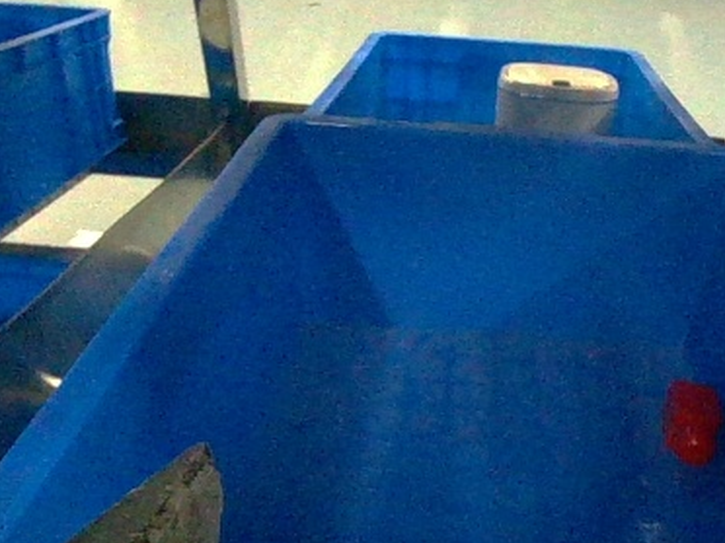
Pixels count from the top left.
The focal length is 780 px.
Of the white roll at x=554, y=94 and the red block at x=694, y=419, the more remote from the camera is the white roll.
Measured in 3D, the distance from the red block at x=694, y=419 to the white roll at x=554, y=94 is 43.4 centimeters.
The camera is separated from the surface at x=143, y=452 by 33.5 centimeters.
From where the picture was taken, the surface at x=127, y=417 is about 32.1 centimeters away.
